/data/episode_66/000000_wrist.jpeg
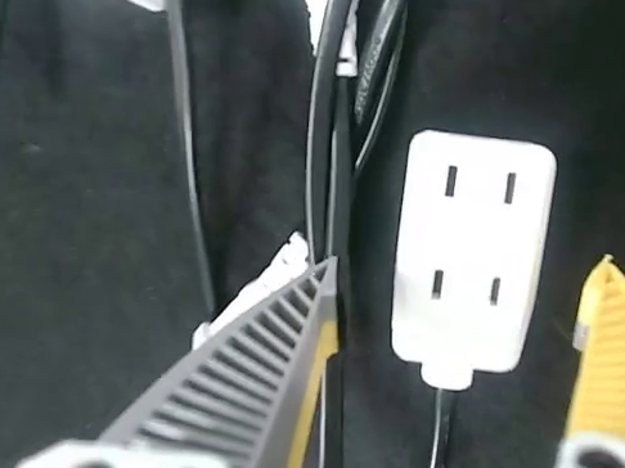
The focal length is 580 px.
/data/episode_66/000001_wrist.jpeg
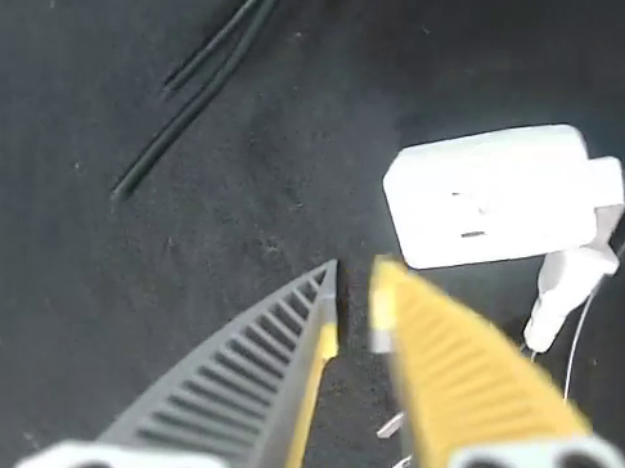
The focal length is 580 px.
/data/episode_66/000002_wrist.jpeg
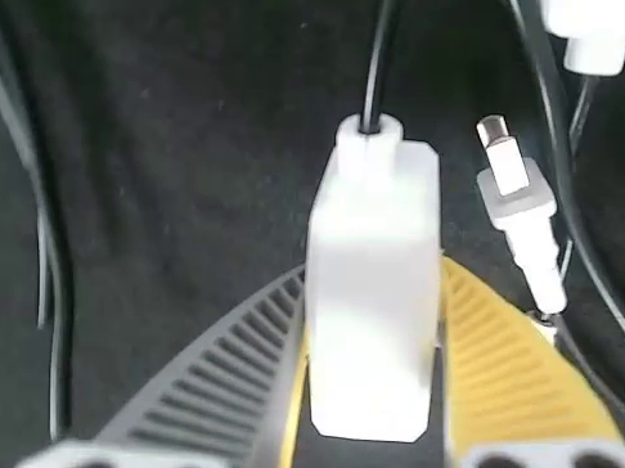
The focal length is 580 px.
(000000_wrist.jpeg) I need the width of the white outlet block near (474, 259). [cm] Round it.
Around 3 centimeters, I'd say.
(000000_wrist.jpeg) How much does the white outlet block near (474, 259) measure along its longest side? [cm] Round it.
Probably 6 centimeters.
